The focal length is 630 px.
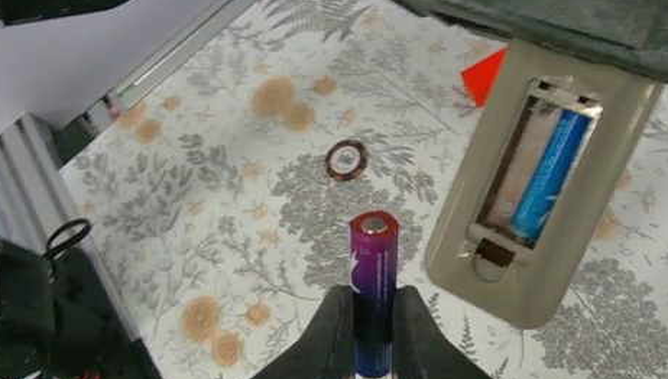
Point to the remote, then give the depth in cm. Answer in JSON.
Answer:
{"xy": [568, 156], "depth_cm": 19.0}

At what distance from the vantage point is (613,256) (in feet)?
1.428

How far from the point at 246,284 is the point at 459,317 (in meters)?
0.188

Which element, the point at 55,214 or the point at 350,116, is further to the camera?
the point at 55,214

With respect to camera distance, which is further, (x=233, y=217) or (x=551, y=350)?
(x=233, y=217)

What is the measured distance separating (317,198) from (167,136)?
19.3 cm

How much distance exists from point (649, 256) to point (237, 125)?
0.387 meters

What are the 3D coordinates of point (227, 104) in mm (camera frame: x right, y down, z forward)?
(-105, -83, 636)

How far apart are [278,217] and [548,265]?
1.251 ft

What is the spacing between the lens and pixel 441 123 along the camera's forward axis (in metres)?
0.534

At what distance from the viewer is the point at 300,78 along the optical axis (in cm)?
61.4

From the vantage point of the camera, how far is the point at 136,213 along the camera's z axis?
0.622m

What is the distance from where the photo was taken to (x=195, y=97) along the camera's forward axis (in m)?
0.656

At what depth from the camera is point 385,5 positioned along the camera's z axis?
61.2 cm

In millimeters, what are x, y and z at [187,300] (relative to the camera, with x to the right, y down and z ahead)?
(-129, 98, 558)

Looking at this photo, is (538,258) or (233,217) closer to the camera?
(538,258)

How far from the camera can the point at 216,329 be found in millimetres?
534

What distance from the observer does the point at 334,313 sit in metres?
0.120
